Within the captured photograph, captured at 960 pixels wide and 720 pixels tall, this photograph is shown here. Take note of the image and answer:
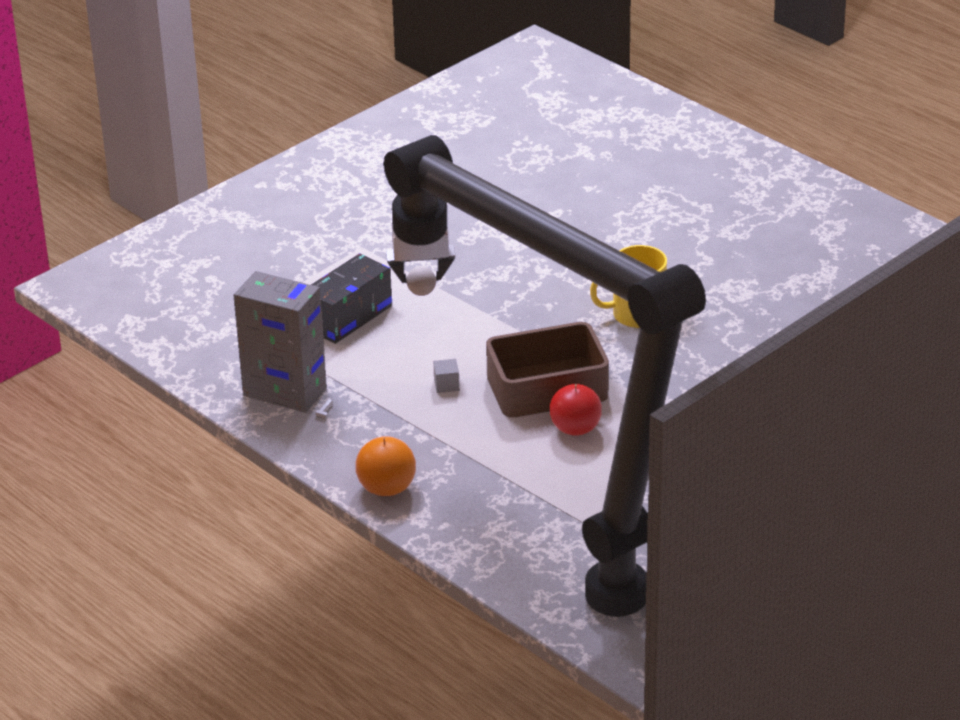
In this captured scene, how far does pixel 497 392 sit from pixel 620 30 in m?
2.110

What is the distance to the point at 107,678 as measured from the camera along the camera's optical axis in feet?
15.048

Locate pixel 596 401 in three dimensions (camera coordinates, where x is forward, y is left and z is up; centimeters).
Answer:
(360.5, -15.9, -5.7)

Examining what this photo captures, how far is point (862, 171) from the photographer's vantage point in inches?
230.00

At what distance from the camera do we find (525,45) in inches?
177.18

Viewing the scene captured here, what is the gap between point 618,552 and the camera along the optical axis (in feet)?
10.728

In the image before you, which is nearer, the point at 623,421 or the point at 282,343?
the point at 623,421

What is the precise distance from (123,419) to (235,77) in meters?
1.320

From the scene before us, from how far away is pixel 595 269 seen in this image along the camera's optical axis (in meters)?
3.053

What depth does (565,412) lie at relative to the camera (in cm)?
359.2

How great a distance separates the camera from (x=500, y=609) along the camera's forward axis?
3351 mm

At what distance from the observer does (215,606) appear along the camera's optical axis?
15.522 ft

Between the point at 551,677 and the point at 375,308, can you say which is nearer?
the point at 375,308

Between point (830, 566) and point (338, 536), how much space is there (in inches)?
67.54

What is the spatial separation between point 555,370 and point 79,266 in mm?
771

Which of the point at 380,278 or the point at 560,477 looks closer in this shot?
the point at 560,477

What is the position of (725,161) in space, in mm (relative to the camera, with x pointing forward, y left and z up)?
(4190, -391, 316)
